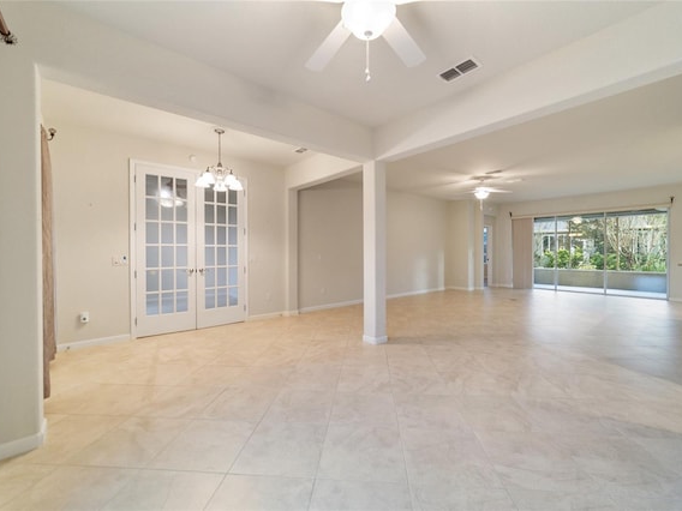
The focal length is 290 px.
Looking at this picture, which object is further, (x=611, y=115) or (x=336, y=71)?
(x=611, y=115)

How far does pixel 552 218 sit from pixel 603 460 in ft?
30.5

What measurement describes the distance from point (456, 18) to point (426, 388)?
116 inches

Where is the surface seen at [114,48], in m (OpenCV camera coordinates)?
(-1.66, -1.53, 2.22)

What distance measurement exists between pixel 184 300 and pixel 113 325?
0.94 meters

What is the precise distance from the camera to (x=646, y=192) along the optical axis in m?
7.29

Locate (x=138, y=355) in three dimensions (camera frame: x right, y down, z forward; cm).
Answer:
(-248, 123, 371)

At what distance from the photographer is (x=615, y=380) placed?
109 inches

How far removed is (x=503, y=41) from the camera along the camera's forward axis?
2.24m

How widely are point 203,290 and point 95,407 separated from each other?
8.75 feet

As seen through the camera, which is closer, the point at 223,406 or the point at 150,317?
the point at 223,406

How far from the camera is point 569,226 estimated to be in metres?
9.03

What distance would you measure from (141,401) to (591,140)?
20.6ft

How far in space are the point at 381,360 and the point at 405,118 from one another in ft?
9.56

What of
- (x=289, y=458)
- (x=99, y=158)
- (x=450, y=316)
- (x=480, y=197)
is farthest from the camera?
(x=480, y=197)

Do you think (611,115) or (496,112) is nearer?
(496,112)

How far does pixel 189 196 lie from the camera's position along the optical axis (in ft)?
16.1

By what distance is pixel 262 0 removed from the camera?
6.31ft

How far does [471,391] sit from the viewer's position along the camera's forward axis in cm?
261

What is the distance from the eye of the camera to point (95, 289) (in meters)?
4.12

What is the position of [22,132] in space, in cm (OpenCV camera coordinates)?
(-201, -78, 192)

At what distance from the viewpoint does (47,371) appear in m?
2.42

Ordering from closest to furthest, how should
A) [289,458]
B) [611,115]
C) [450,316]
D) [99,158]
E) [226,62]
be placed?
1. [289,458]
2. [226,62]
3. [611,115]
4. [99,158]
5. [450,316]
